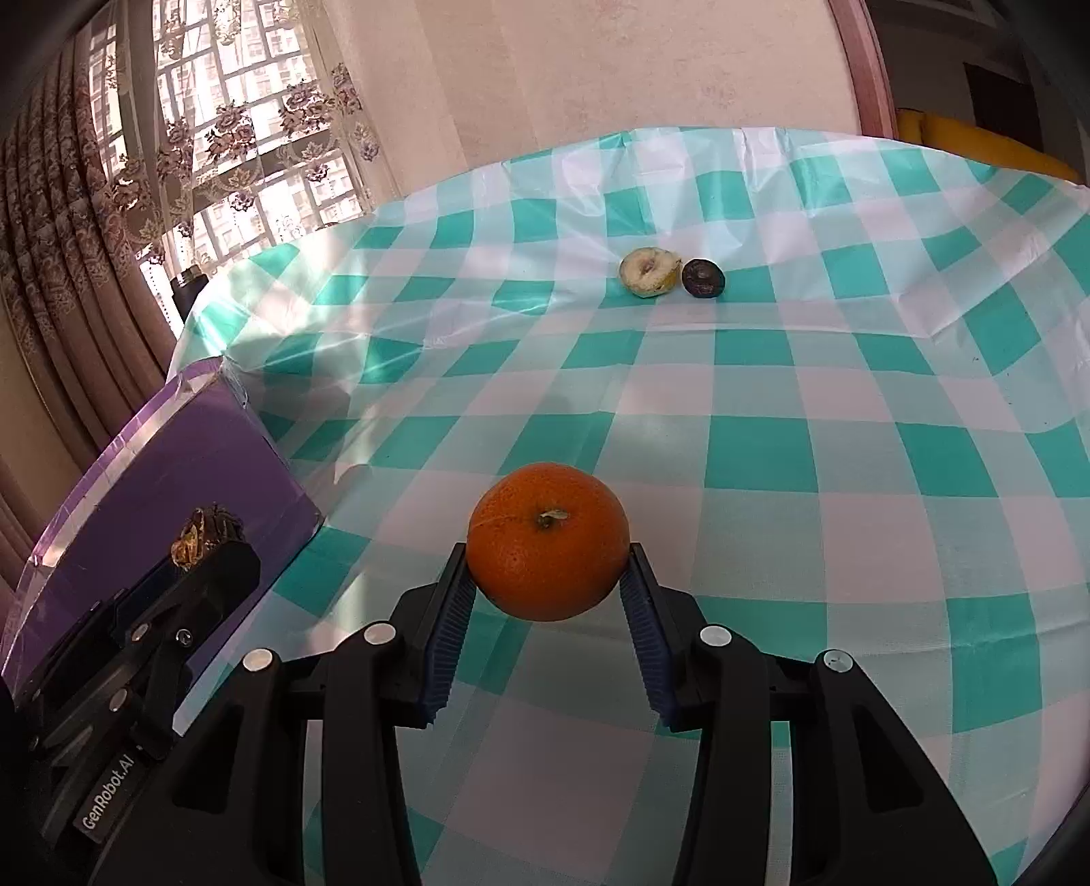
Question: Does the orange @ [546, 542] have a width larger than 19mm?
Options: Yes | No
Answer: Yes

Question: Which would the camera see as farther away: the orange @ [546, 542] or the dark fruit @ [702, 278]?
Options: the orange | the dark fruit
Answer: the dark fruit

